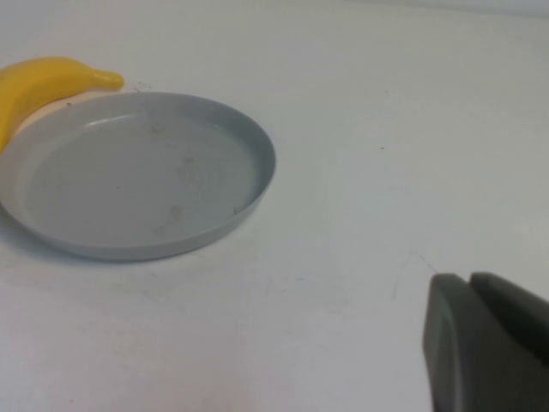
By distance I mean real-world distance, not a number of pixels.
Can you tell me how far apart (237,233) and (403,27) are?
42.3cm

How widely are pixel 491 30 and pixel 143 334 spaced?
0.582m

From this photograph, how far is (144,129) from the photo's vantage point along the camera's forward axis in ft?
1.327

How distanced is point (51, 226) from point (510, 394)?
0.295 m

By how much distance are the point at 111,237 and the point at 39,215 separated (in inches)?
1.94

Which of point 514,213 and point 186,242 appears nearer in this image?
point 186,242

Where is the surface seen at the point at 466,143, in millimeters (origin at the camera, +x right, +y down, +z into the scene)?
(165, -56, 430)

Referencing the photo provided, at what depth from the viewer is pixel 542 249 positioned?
33.8 centimetres

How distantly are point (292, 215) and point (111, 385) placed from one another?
156 mm

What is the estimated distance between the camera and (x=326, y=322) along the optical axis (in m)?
0.278

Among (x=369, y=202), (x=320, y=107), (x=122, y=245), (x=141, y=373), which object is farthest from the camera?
(x=320, y=107)

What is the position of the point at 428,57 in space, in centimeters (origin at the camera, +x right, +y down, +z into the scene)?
(17.3, -16.6, 56.0)

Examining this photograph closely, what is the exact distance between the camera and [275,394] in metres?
0.244

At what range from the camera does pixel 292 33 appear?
578mm

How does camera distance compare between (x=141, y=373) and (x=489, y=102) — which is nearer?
(x=141, y=373)

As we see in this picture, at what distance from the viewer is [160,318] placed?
27.1 cm

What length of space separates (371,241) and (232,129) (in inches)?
5.85

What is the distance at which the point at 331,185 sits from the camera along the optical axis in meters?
0.371

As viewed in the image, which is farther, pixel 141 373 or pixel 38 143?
pixel 38 143

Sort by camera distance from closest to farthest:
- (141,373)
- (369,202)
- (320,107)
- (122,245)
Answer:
(141,373)
(122,245)
(369,202)
(320,107)

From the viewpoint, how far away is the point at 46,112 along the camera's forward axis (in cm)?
41.5

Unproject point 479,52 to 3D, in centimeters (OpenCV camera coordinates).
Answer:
(23.8, -17.8, 58.3)

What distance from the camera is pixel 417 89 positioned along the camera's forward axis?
50.0 cm
